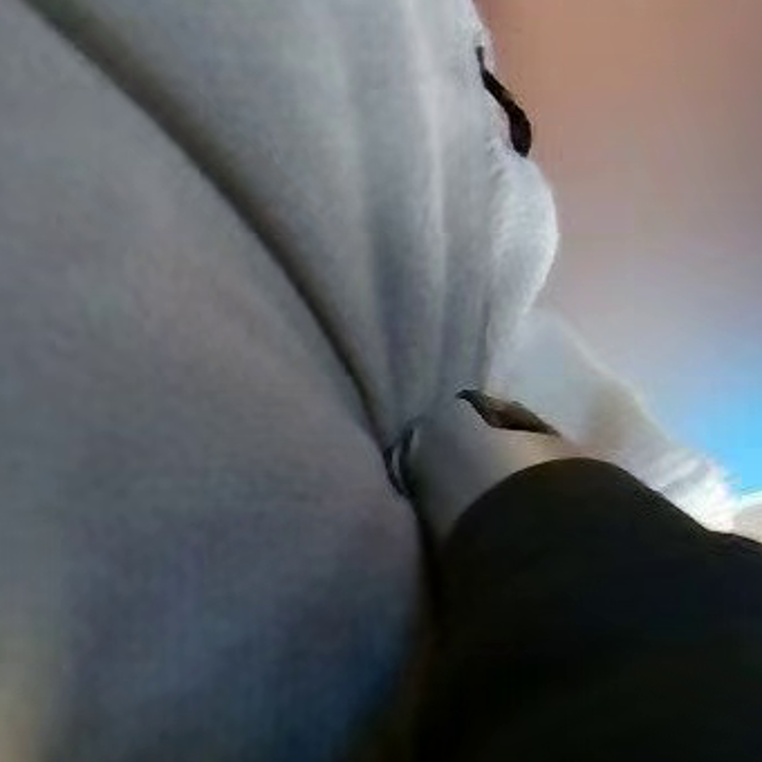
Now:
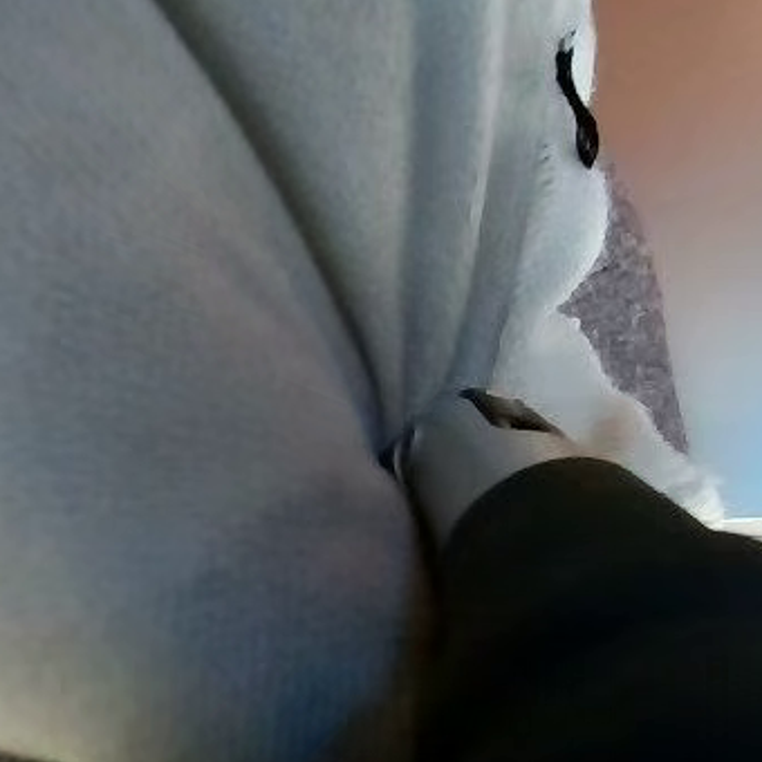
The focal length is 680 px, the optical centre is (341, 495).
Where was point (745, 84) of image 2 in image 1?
[565, 91]
